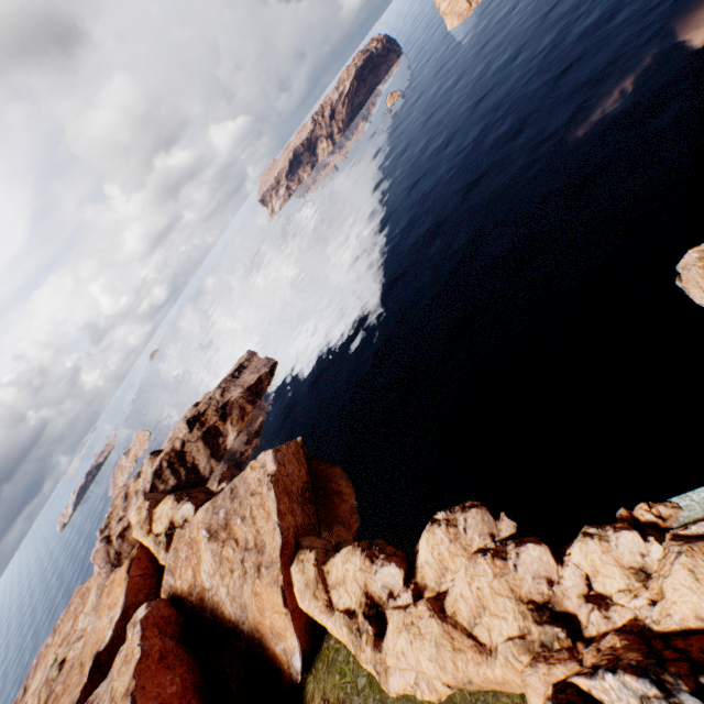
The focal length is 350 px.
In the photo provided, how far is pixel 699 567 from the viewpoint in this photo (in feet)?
52.0

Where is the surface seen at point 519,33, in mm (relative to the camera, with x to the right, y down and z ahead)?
(34789, -66042, 73000)

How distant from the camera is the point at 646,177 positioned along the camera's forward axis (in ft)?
110

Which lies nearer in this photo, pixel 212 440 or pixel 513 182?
pixel 513 182

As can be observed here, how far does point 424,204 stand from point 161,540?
73.9 m

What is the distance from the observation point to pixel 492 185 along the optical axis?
52031mm

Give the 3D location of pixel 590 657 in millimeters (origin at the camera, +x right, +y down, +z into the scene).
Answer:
(11269, 14444, 16656)

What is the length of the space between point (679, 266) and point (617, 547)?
68.5 ft

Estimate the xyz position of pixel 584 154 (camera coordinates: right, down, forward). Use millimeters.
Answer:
(27181, -23069, 41125)

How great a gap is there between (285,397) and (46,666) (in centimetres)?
6851

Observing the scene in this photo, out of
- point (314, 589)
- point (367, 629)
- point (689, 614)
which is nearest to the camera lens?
point (689, 614)

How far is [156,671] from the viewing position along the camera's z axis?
34500 millimetres

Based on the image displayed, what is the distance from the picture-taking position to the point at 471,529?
27.7 metres

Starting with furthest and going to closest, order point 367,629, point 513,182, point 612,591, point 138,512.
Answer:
1. point 138,512
2. point 513,182
3. point 367,629
4. point 612,591

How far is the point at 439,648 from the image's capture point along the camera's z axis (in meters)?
22.5

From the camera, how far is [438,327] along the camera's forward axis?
44656 millimetres

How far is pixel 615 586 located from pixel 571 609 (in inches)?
108

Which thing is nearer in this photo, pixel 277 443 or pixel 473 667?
pixel 473 667

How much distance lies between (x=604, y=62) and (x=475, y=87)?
3446 cm

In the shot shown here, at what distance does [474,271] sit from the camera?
1773 inches

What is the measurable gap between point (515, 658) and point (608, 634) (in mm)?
5309

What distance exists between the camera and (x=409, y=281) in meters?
55.4
